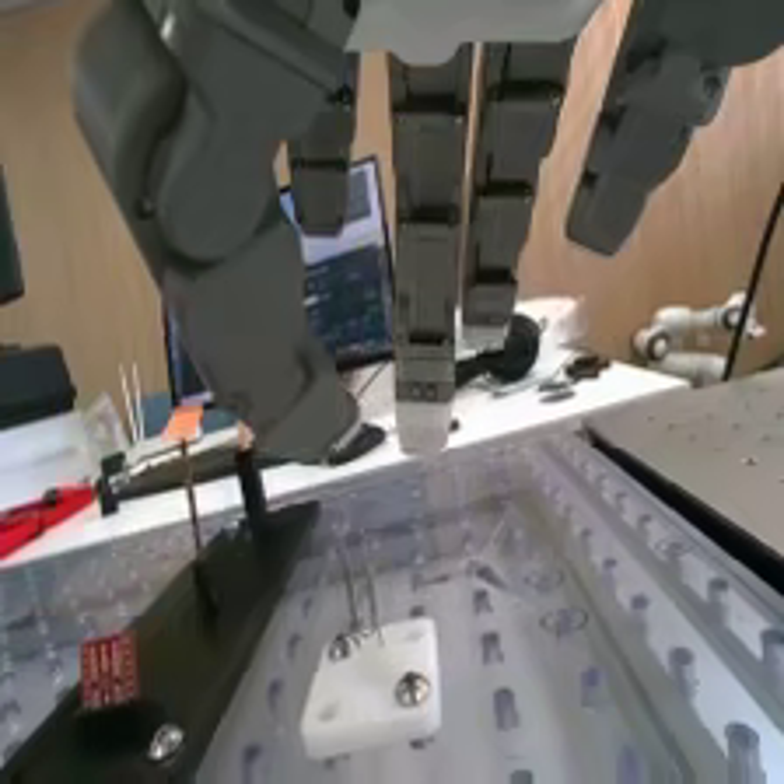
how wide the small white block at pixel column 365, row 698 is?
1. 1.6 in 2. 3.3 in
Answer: 1
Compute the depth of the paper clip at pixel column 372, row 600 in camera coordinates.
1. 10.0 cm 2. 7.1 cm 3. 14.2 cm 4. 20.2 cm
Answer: 4
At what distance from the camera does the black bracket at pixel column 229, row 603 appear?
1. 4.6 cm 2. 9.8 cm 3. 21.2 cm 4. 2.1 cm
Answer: 3
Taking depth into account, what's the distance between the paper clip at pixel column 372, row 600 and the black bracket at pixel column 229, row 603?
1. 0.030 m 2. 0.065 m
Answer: 2
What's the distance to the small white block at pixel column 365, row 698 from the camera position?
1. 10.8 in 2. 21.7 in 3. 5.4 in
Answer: 3
